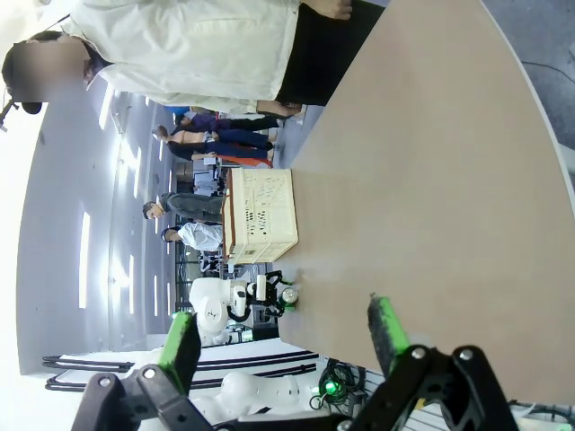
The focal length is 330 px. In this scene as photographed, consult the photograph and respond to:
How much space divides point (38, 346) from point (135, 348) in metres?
2.86

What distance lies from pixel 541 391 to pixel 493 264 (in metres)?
0.15

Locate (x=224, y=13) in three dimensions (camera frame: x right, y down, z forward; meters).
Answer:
(-0.147, -0.484, 0.637)

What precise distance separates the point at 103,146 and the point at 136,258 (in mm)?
2050

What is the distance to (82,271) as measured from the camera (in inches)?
114.02

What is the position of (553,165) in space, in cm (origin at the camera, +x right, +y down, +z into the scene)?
(25.4, -5.3, 23.0)

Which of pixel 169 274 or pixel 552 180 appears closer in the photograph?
pixel 552 180

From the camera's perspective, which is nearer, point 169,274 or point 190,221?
point 190,221

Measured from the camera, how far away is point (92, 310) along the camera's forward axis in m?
3.10

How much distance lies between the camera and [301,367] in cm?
173.3

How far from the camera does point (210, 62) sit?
0.72 meters

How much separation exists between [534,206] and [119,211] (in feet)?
15.99

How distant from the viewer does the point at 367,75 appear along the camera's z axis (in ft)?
1.87

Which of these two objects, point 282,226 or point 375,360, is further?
point 282,226

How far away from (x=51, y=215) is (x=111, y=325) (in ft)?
6.35

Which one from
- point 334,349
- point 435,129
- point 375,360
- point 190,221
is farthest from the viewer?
point 190,221

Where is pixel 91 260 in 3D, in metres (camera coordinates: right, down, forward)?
(-2.226, 0.447, 3.199)

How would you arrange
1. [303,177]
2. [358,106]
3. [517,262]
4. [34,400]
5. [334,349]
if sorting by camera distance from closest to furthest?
1. [517,262]
2. [358,106]
3. [334,349]
4. [303,177]
5. [34,400]

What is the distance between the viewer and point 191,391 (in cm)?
157.6

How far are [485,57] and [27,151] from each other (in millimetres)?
2739

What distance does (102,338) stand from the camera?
3.25 m

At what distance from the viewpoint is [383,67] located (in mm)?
515

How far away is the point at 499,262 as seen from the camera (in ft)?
0.99
